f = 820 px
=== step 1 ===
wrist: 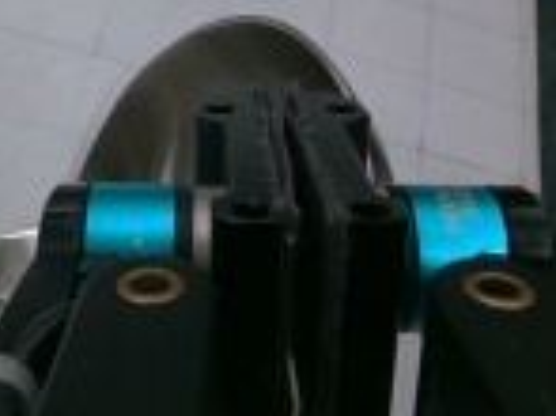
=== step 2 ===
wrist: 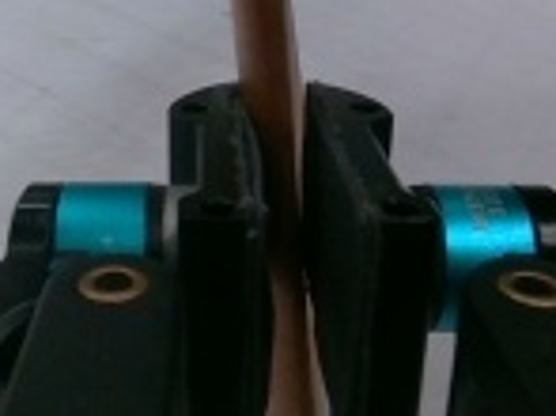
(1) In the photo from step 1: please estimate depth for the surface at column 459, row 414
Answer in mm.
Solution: ~67 mm.
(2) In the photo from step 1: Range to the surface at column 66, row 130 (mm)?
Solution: ~157 mm.
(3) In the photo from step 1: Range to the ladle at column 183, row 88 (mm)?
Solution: ~163 mm.
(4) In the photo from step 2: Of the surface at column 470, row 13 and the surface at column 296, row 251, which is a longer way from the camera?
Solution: The surface at column 470, row 13.
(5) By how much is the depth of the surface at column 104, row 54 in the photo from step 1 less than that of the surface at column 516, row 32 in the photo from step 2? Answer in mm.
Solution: 97 mm.
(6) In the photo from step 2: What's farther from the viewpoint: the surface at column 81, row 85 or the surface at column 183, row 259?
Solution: The surface at column 81, row 85.
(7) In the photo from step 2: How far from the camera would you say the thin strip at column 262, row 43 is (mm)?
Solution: ~97 mm.
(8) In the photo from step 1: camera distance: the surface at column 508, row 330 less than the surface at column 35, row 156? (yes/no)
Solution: Yes.
